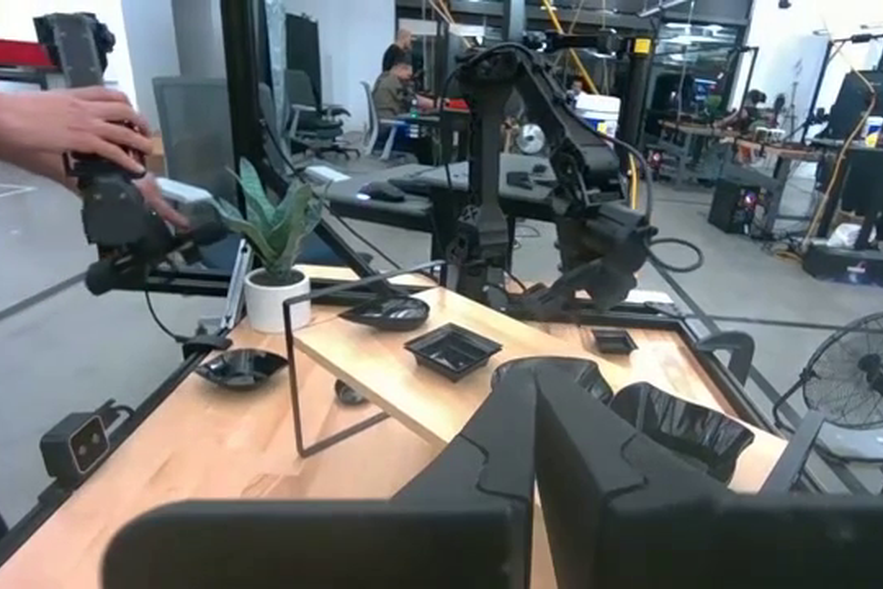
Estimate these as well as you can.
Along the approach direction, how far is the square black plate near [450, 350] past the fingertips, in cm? 31.5 cm
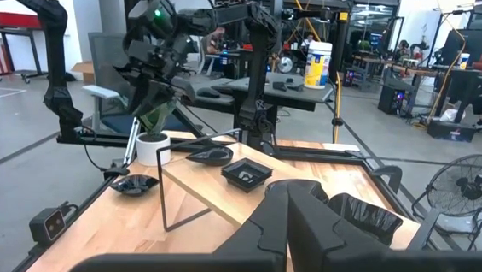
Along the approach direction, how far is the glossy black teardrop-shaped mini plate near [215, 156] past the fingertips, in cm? 37.6 cm
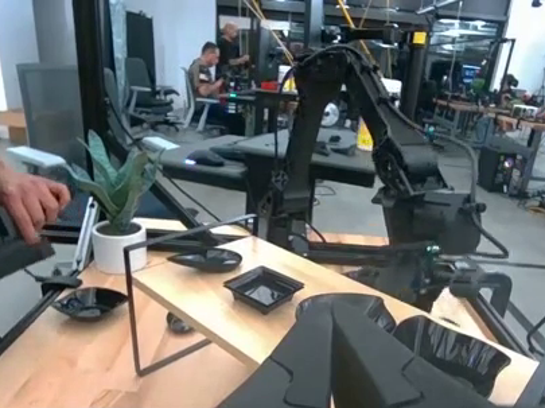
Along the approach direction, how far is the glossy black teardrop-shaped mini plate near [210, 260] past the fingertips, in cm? 36.9 cm
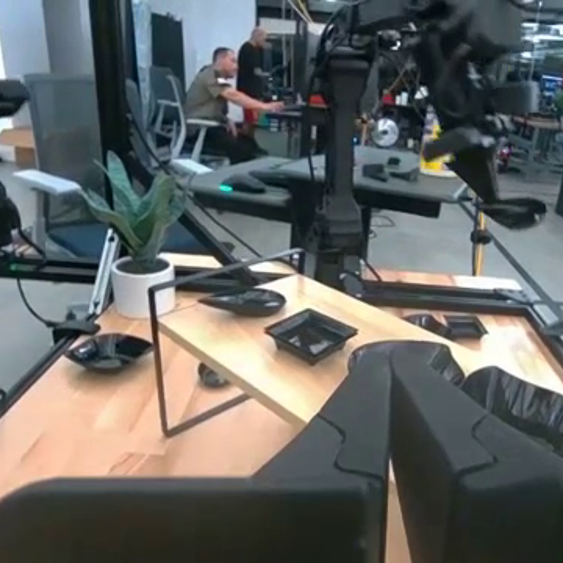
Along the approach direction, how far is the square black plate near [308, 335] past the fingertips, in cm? 31.6 cm
